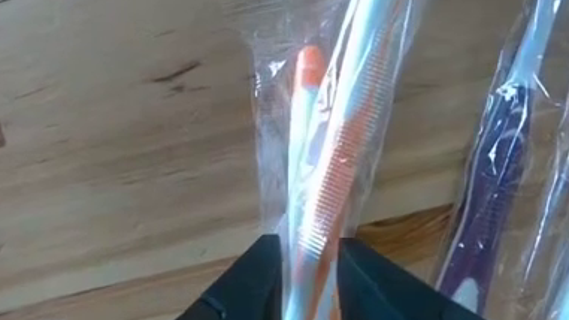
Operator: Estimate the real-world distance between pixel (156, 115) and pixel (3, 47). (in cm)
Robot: 4.3 centimeters
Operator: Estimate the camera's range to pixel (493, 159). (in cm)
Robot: 12.2 centimeters
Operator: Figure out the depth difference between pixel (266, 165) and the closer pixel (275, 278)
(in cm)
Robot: 4.4 centimeters
